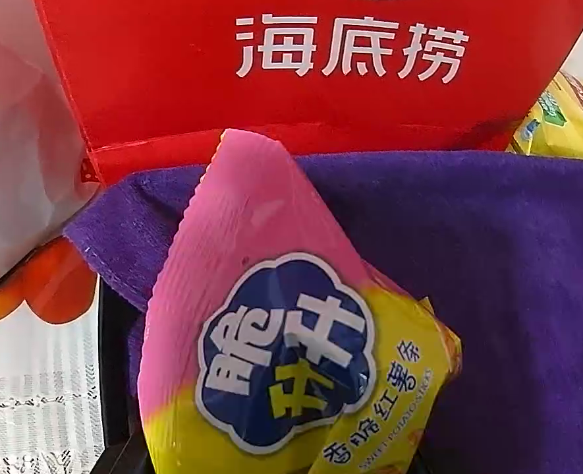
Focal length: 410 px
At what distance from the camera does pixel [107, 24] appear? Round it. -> 12 cm
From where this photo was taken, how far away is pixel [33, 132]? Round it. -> 16 cm
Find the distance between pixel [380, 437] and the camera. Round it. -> 7 cm
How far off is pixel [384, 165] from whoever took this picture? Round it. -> 19 cm
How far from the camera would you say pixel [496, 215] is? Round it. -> 21 cm
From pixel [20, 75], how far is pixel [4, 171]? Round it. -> 5 cm
